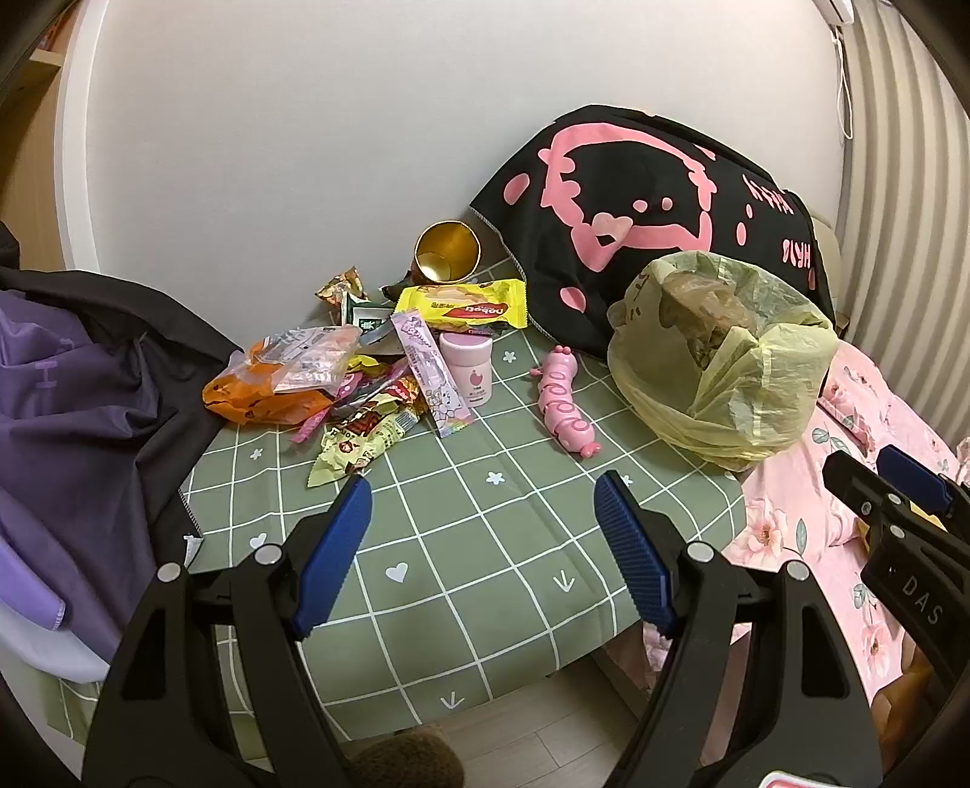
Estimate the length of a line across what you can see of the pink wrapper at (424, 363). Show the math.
Physical size: about 11.8 cm
Edge pixels: (398, 312), (458, 429)
Apparent size = sqrt((458 - 398)^2 + (429 - 312)^2) = 131 px
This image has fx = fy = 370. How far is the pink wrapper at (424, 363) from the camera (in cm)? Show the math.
Depth = focal length * physical size / apparent size = 370 * 11.8 / 131 = 33.3 cm
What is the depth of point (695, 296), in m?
0.28
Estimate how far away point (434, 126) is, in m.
0.37
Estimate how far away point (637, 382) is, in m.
0.33
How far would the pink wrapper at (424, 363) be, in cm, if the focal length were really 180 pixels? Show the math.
Depth = focal length * physical size / apparent size = 180 * 11.8 / 131 = 16.2 cm
